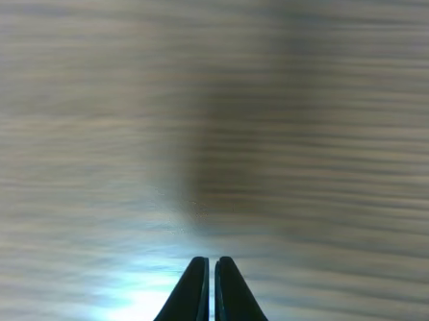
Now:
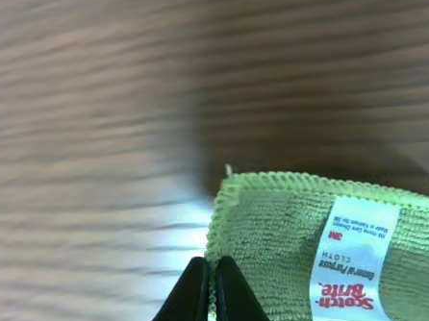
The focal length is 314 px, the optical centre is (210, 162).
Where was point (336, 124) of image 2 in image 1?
[372, 213]
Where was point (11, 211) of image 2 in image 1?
[90, 244]
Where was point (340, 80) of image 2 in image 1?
[377, 185]
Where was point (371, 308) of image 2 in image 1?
out of view
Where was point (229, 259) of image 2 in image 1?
on the gripper
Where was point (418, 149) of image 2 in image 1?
[422, 238]
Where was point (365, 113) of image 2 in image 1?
[391, 209]
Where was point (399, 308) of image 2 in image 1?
out of view
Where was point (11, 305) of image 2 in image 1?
out of view
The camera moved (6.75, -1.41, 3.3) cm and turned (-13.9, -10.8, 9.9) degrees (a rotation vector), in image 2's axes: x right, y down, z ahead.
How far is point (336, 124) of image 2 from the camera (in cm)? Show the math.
In image 1: (372, 213)
Lens distortion: small
With the camera's turn undone = (372, 213) rotated by (13.9, 10.8, -9.9) degrees = (457, 100)
Parallax in x = 457 - 336 = 121 px
Pixels from centre = 457 - 210 = 247 px
Depth = (focal length × move right - pixels from centre × move ahead) / parallax = (314 × 6.75 - 247 × 3.3) / 121 = (2119.5 - 815.1) / 121 = 1304.4 / 121 = 10.8 cm
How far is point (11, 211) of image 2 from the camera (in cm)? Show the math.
In image 1: (90, 244)
Lens distortion: small
With the camera's turn undone = (90, 244) rotated by (13.9, 10.8, -9.9) degrees = (165, 177)
Parallax in x = 165 - 11 = 154 px
Pixels from centre = 165 - 210 = -45 px
Depth = (focal length × move right - pixels from centre × move ahead) / parallax = (314 × 6.75 - (-45) × 3.3) / 154 = (2119.5 - (-148.5)) / 154 = 2268 / 154 = 14.7 cm
